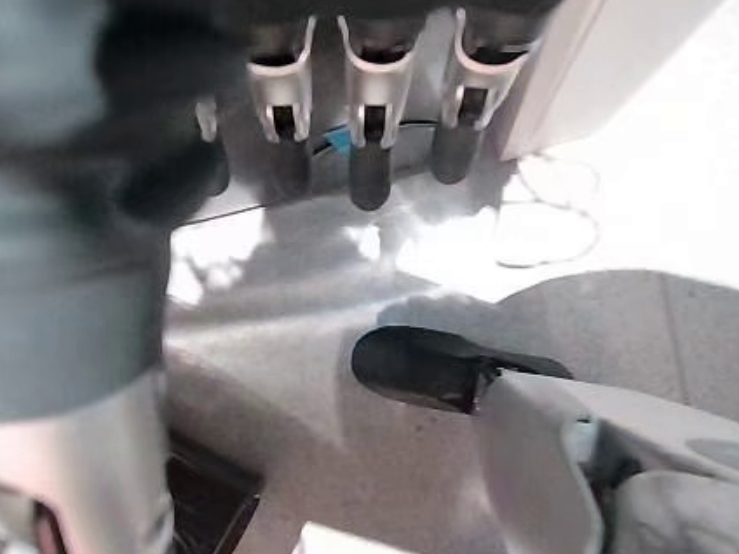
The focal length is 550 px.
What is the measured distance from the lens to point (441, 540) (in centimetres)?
56.6

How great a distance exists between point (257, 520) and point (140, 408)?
56.1 centimetres

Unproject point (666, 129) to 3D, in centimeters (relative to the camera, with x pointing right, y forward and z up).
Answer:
(28.1, 58.4, 13.9)

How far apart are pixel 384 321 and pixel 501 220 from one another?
6.06 inches

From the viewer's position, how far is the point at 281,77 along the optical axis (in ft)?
0.467

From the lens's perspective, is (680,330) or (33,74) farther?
(680,330)

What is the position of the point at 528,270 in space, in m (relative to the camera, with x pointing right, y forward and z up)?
(0.157, 0.579, 0.004)

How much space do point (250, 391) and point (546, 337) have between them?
0.308 m

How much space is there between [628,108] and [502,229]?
161 millimetres

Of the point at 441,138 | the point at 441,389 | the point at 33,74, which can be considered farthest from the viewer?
the point at 441,389

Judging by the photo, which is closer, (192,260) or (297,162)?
(297,162)

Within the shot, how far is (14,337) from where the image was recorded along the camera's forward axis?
0.057 meters

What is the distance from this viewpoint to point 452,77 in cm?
13.8

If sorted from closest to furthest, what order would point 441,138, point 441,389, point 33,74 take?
point 33,74
point 441,138
point 441,389

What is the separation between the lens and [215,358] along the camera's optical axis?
570mm

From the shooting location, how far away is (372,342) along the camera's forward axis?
552 millimetres

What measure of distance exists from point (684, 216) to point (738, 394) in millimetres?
179

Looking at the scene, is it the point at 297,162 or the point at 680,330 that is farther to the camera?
the point at 680,330

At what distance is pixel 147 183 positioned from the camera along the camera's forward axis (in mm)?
59

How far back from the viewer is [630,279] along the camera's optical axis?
57.9 centimetres

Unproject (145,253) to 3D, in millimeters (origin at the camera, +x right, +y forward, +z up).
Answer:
(-26, 62, 3)

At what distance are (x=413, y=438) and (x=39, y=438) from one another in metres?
0.536

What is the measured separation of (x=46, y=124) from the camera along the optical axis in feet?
0.161
